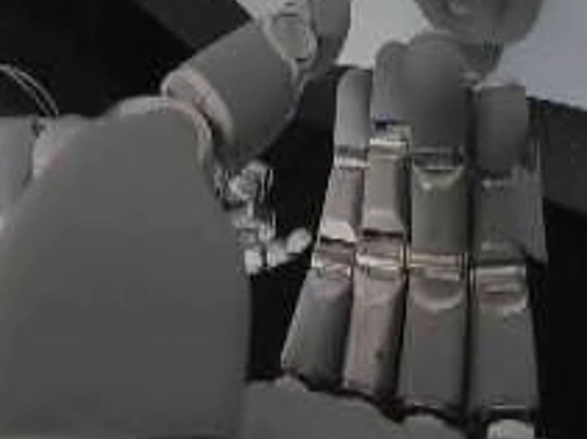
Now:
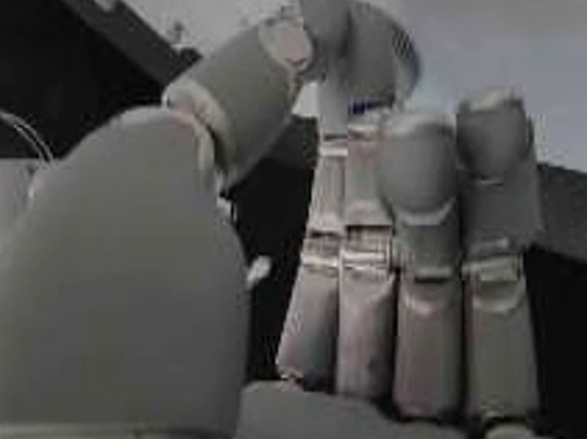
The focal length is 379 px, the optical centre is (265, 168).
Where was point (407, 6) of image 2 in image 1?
out of view
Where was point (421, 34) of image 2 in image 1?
out of view
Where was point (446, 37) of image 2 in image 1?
out of view
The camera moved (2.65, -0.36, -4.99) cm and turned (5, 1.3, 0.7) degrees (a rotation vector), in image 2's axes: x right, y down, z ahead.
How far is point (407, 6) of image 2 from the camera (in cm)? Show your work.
In image 1: out of view, so can't triangulate
Estimated depth ≈ 15.4 cm
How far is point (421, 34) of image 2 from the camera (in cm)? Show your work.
In image 1: out of view, so can't triangulate
Estimated depth ≈ 16.2 cm
